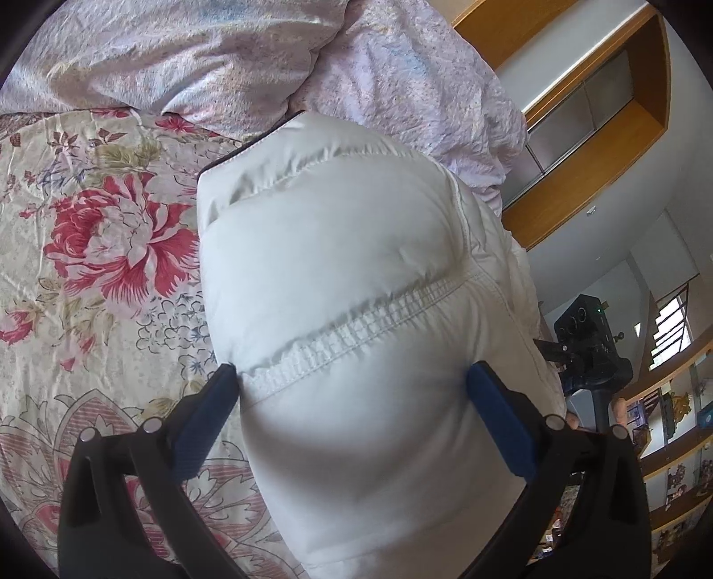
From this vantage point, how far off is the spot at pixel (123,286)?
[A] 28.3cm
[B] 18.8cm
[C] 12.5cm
C
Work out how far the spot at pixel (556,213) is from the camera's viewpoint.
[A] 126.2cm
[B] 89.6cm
A
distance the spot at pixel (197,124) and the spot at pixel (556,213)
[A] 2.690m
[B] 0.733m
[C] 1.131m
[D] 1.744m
D
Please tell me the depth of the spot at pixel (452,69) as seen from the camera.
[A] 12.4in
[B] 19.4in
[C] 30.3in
A
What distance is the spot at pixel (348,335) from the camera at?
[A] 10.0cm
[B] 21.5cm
A
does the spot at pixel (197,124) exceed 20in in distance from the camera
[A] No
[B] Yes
A
